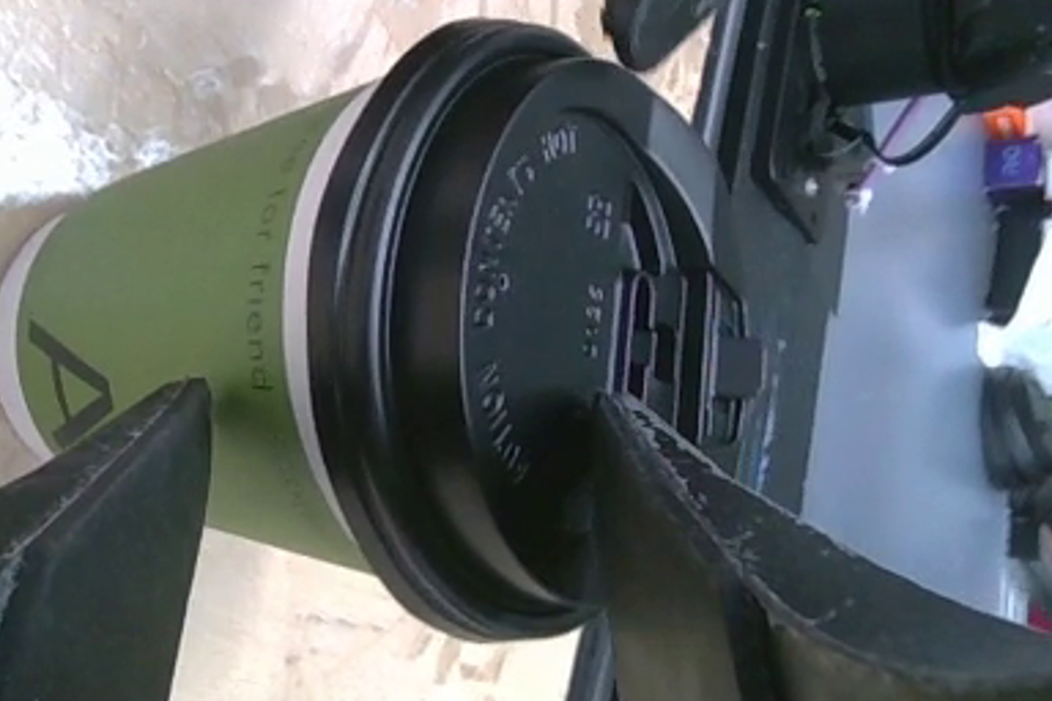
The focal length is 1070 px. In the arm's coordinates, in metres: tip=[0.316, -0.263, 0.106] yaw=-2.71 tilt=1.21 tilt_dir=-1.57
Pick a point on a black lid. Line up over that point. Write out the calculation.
Black lid: pixel (521, 206)
Spot straight below the gripper: (396, 412)
Gap right in the image: about 0.000 m
Gap up in the image: about 0.025 m
Image right, in the arm's axes = (cos(yaw), sin(yaw)) = (cos(-2.71), sin(-2.71)) = (-0.908, -0.418)
Image up, in the arm's axes = (-sin(yaw), cos(yaw)) = (0.418, -0.908)
Move = gap right * image right + gap up * image up = 0.000 * (-0.908, -0.418) + 0.025 * (0.418, -0.908) = (0.010, -0.023) m
New position = tip + move = (0.316, -0.263) + (0.010, -0.023) = (0.326, -0.286) m
Distance to move = sqrt(0.010^2 + (-0.023)^2) = 0.025 m
Lined up to begin with (within 0.02 m)? 0.025 >= 0.02, so no
